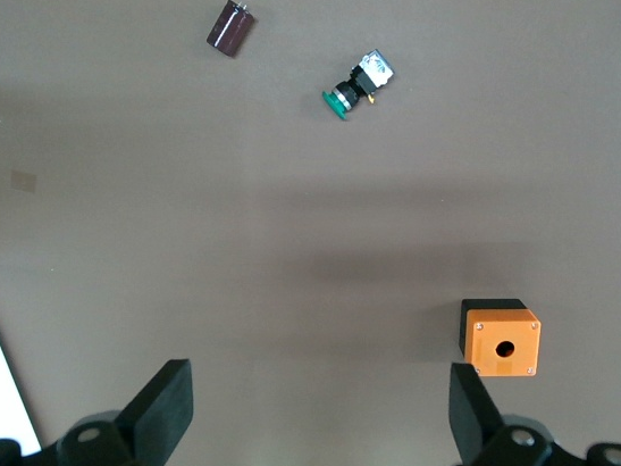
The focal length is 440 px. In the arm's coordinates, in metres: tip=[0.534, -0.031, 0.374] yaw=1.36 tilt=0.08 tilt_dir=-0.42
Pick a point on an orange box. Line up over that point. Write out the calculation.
Orange box: pixel (498, 330)
Spot straight below the gripper: (346, 200)
Offset right in the image ≈ 0.174 m
Offset up in the image ≈ -0.144 m
Image right, in the arm's axes = (cos(yaw), sin(yaw)) = (cos(1.36), sin(1.36)) = (0.209, 0.978)
Image up, in the arm's axes = (-sin(yaw), cos(yaw)) = (-0.978, 0.209)
Move = offset right × image right + offset up × image up = 0.174 × (0.209, 0.978) + (-0.144) × (-0.978, 0.209) = (0.177, 0.140) m
Goal = tip + move = (0.534, -0.031) + (0.177, 0.140) = (0.711, 0.109) m
Length of the move = √(0.177² + 0.140²) = 0.226 m
Already lined up (within 0.02 m)? 0.226 ≥ 0.02, so no
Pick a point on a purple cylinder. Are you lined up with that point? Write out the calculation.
Purple cylinder: pixel (231, 28)
Spot straight below the gripper: (346, 200)
Offset right in the image ≈ -0.121 m
Offset up in the image ≈ 0.193 m
Image right, in the arm's axes = (cos(yaw), sin(yaw)) = (cos(1.36), sin(1.36)) = (0.209, 0.978)
Image up, in the arm's axes = (-sin(yaw), cos(yaw)) = (-0.978, 0.209)
Move = offset right × image right + offset up × image up = -0.121 × (0.209, 0.978) + 0.193 × (-0.978, 0.209) = (-0.214, -0.078) m
Goal = tip + move = (0.534, -0.031) + (-0.214, -0.078) = (0.320, -0.109) m
Length of the move = √((-0.214)² + (-0.078)²) = 0.228 m
Lined up (within 0.02 m)? 0.228 ≥ 0.02, so no
